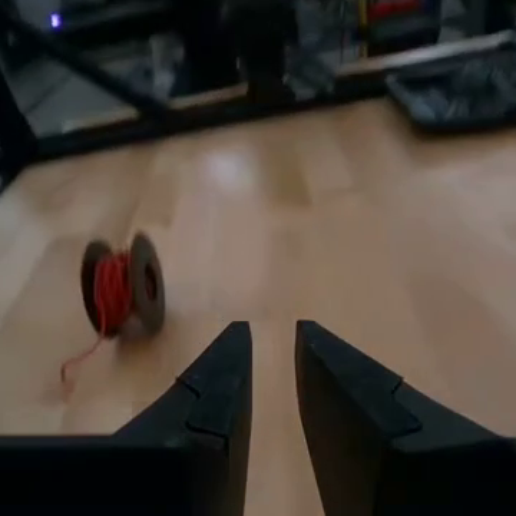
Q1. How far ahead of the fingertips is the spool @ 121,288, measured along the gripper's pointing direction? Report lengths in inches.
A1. 7 in in the pointing direction.

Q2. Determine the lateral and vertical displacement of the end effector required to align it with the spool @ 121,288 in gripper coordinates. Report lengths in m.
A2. It's 0.08 m to the left and 0.06 m down in the gripper's frame.

